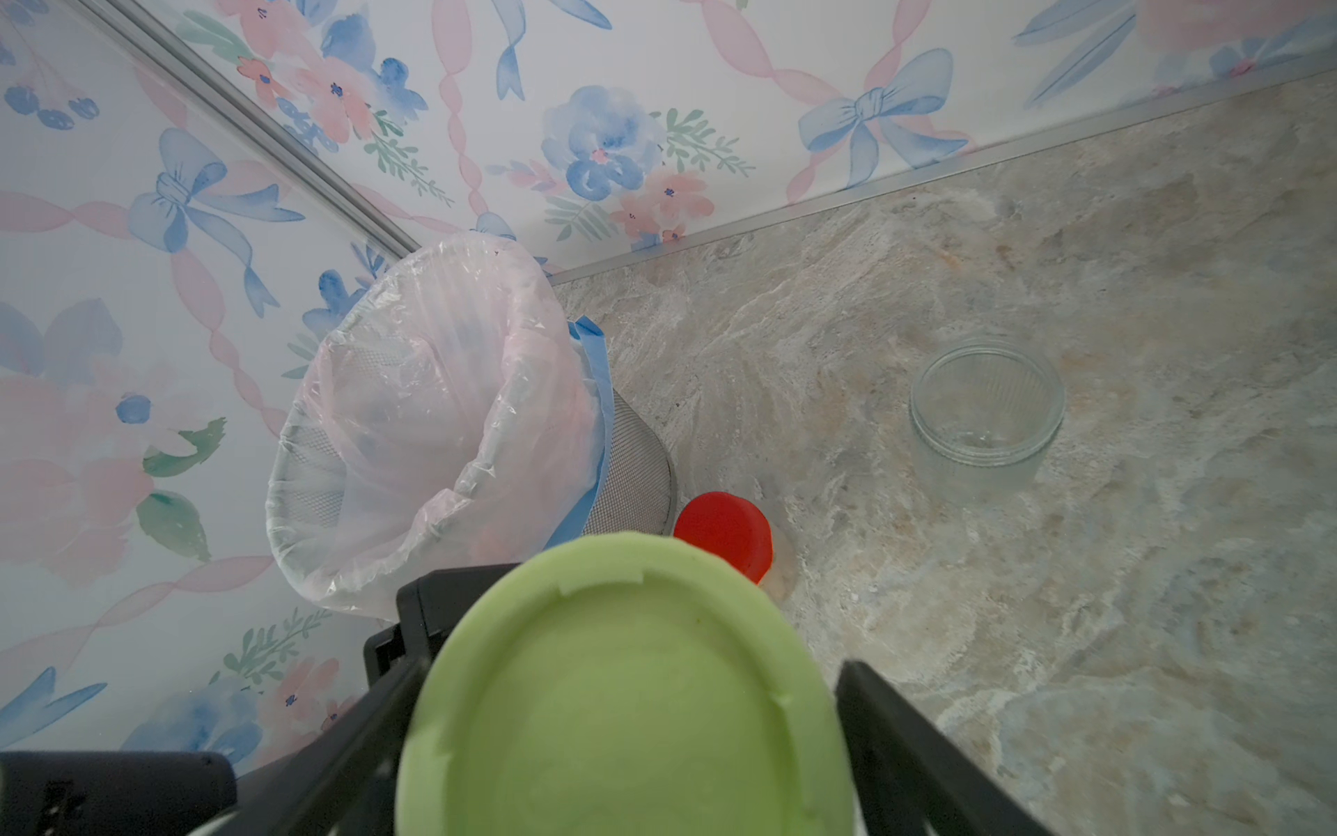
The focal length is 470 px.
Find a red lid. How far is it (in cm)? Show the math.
Pixel: (721, 524)
Edges: (686, 504), (772, 554)
Apparent size = sqrt((772 - 686)^2 + (554 - 504)^2) = 99 px
Real size ≈ 7.0 cm
Depth = focal length * real size / apparent size = 470 * 7.0 / 99 = 33.2 cm
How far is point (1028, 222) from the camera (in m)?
0.45
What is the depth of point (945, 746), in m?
0.07
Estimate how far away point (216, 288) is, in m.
0.58
